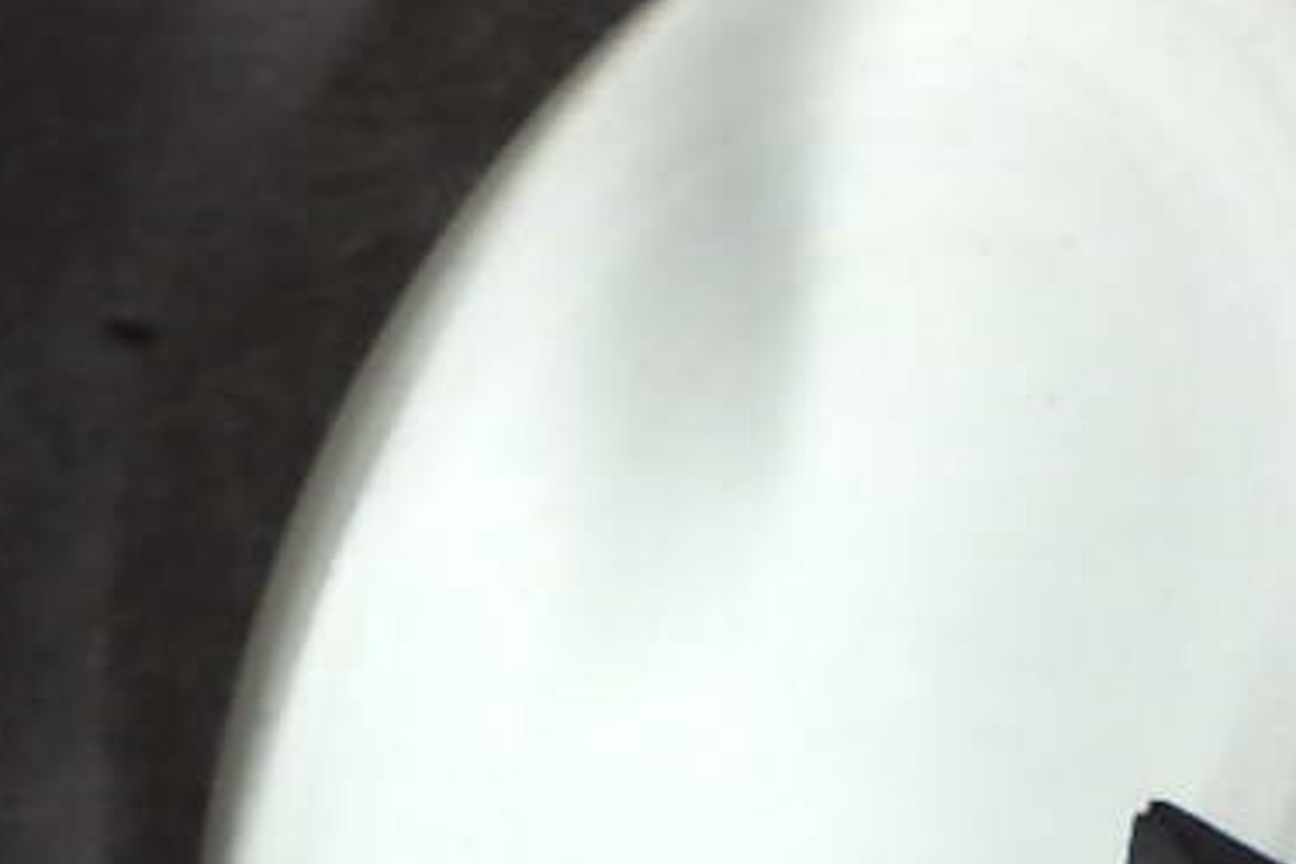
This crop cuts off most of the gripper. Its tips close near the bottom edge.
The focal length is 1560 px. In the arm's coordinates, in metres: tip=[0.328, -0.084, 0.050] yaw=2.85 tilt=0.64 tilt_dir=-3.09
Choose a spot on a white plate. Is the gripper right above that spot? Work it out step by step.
White plate: pixel (876, 651)
Going straight down, the gripper lands at: (385, 758)
Offset right in the picture ≈ 0.067 m
Offset up in the picture ≈ -0.001 m
Picture right, in the arm's axes = (cos(yaw), sin(yaw)) = (cos(2.85), sin(2.85)) = (-0.958, 0.287)
Picture up, in the arm's axes = (-sin(yaw), cos(yaw)) = (-0.287, -0.958)
Move = offset right × picture right + offset up × picture up = 0.067 × (-0.958, 0.287) + (-0.001) × (-0.287, -0.958) = (-0.064, 0.020) m
Goal = tip + move = (0.328, -0.084) + (-0.064, 0.020) = (0.264, -0.064) m
Distance to move = √((-0.064)² + 0.020²) = 0.067 m
Lined up (within 0.02 m)? 0.067 ≥ 0.02, so no
